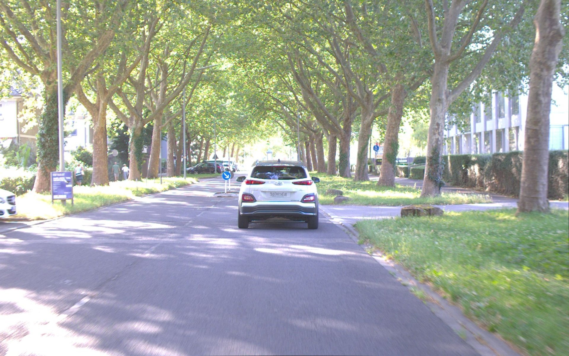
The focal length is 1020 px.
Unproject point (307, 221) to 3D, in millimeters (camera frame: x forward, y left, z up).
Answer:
(22213, -544, -1020)

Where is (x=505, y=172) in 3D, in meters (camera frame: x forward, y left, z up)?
(48.24, -10.59, 0.08)

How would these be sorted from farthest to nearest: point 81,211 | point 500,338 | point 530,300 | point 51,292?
point 81,211 > point 51,292 > point 530,300 > point 500,338

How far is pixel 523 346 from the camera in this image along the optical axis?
8.18 meters

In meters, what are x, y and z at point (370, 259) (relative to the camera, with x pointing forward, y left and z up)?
(16.02, -1.38, -1.33)

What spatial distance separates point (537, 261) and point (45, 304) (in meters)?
6.67

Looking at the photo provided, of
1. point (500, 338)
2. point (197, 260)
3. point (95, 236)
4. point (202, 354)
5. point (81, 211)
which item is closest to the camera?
point (202, 354)

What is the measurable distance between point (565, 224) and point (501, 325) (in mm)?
11463

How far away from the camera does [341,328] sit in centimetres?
947

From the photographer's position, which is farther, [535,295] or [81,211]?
[81,211]

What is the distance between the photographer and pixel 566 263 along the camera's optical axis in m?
12.8

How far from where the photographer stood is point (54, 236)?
20.8 meters

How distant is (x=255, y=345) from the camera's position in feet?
27.7

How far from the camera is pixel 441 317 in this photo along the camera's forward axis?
1019 centimetres

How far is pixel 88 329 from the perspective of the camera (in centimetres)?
922

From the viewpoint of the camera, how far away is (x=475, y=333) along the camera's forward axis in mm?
9324

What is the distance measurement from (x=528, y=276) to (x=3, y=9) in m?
30.8

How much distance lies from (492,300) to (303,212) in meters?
11.5

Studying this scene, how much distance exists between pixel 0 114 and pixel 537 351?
7186 centimetres

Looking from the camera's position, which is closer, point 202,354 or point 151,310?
point 202,354

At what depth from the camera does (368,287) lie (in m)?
12.6

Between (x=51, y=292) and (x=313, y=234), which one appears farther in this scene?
(x=313, y=234)

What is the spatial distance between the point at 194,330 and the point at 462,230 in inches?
484
